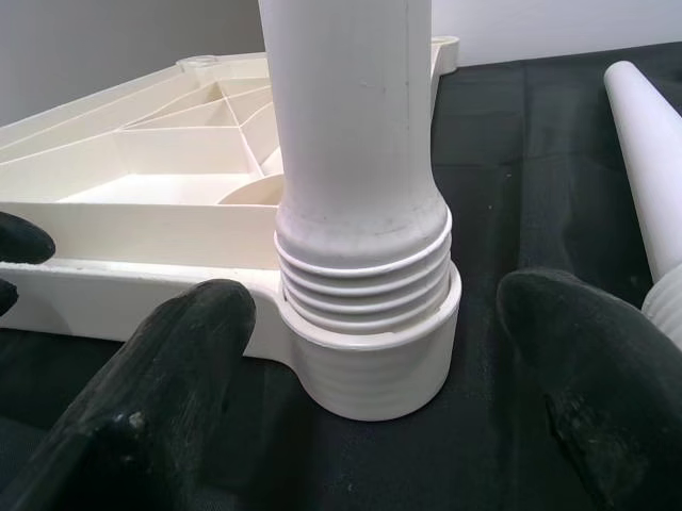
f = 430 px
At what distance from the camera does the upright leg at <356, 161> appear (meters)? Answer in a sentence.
From the lens, the upright leg at <356, 161> is about 0.092 meters away.
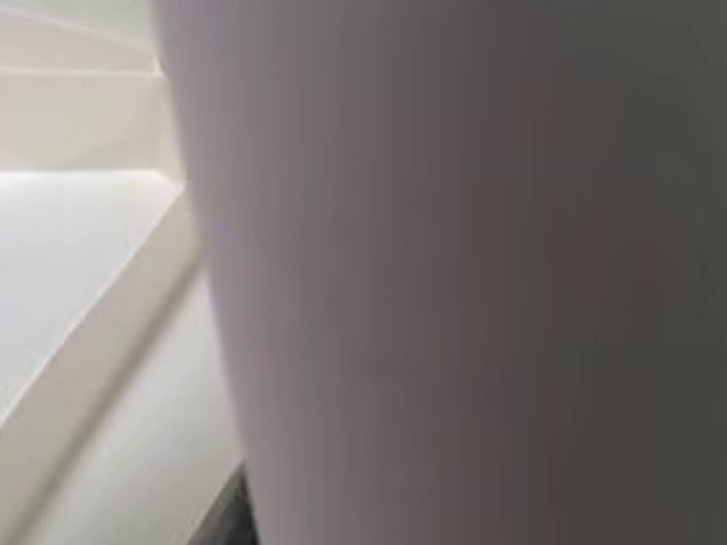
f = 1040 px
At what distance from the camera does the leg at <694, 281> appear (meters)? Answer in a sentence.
From the lens, the leg at <694, 281> is about 0.048 meters away.
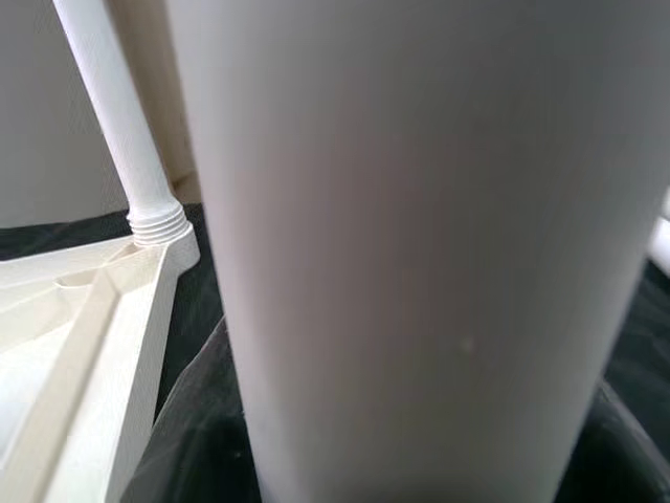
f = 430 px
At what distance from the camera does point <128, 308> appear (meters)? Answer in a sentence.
From the lens, point <128, 308> is about 0.374 meters away.
